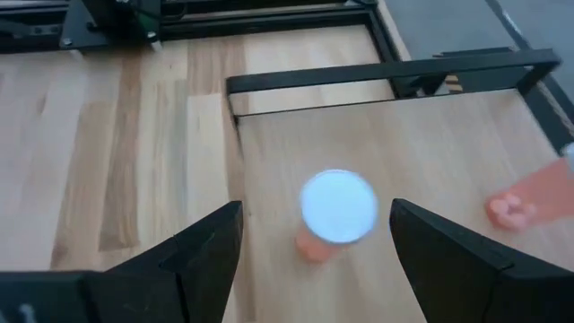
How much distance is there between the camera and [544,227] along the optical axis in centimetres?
15.9

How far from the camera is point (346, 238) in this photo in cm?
9.4

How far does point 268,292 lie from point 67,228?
0.878 ft

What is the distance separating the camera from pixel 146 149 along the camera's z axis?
1.110 feet

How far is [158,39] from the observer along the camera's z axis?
1.291 ft

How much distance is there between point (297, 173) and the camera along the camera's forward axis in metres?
0.17

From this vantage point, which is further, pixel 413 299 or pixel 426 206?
pixel 426 206

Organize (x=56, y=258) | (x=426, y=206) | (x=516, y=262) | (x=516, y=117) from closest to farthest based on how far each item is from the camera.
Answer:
1. (x=516, y=262)
2. (x=426, y=206)
3. (x=516, y=117)
4. (x=56, y=258)

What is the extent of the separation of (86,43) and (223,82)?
0.19 meters

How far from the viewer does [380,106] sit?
0.19 metres

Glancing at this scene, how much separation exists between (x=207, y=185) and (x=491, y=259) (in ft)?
0.96

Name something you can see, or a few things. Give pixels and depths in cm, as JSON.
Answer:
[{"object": "white cap", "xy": [336, 208], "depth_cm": 9.8}]

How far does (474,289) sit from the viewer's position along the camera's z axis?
2.52 inches

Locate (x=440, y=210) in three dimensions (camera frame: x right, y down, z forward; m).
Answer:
(0.084, 0.027, 0.162)

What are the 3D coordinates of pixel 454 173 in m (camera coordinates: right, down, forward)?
(0.098, 0.007, 0.172)

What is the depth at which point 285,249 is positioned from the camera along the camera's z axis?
149 mm

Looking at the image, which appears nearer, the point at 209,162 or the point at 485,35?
the point at 209,162

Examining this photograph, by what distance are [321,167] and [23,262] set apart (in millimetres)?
313
